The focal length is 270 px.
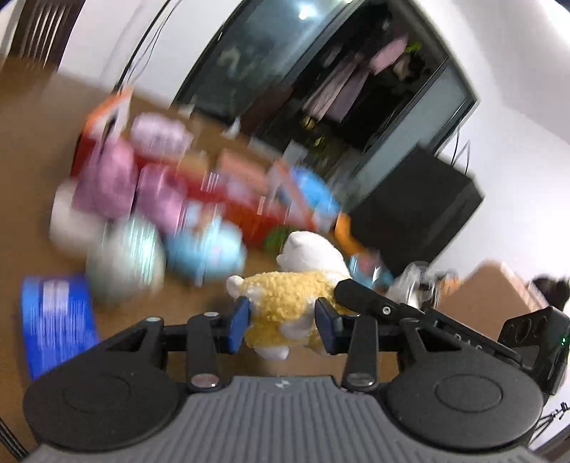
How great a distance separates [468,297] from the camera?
0.393 metres

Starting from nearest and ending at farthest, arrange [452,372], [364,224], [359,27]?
[452,372], [364,224], [359,27]

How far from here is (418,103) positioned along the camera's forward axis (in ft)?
6.563

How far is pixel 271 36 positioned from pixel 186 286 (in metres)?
1.930

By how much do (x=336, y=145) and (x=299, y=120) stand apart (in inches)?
25.03

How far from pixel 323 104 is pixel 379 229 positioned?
104.41 inches

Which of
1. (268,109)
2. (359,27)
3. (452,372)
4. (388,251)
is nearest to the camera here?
(452,372)

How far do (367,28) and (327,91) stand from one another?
95.5 cm

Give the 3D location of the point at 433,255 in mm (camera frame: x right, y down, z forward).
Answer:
(351, 39, 558)

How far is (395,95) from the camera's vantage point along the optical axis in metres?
2.883

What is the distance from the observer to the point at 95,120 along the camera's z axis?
0.690 ft

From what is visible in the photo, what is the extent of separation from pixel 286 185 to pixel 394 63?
2883 millimetres

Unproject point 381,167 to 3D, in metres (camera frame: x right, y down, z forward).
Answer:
(0.942, -0.687, 2.402)

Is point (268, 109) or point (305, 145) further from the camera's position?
point (305, 145)

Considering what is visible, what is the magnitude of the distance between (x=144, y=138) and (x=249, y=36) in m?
1.677

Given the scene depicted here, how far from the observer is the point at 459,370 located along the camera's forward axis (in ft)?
0.177

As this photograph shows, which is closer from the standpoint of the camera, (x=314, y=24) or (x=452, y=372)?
(x=452, y=372)

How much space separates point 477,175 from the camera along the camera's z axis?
89.43 inches

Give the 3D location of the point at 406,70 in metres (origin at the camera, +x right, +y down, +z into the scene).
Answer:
(1.362, -1.870, 2.310)

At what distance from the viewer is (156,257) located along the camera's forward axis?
0.182m

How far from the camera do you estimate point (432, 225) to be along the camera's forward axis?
0.506 meters

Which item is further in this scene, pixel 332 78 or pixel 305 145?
pixel 305 145

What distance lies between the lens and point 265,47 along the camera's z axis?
1.542m
